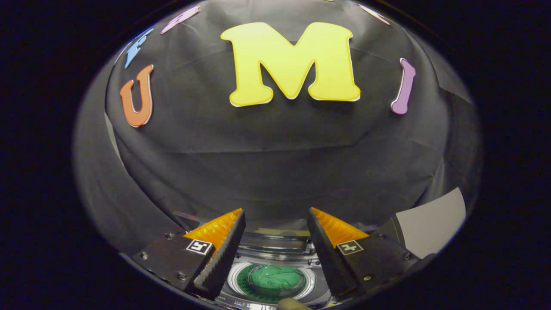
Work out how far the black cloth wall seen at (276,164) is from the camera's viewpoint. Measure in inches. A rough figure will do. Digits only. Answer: 19
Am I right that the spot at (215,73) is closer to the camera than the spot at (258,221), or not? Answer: Yes
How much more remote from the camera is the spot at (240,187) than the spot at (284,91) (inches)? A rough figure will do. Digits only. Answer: 9
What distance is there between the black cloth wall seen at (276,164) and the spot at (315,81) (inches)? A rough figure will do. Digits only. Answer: 13
